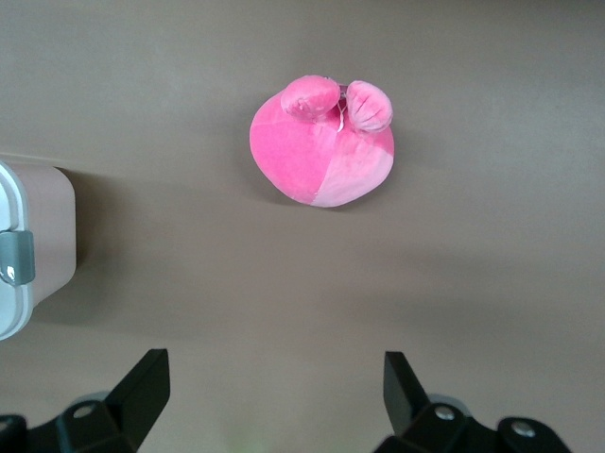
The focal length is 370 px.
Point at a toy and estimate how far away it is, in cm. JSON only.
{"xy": [322, 143], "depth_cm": 39.9}
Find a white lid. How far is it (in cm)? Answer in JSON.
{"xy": [15, 297], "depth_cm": 43.9}
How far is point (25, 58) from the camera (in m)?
0.525
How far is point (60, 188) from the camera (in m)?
0.514
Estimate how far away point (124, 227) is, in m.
0.570
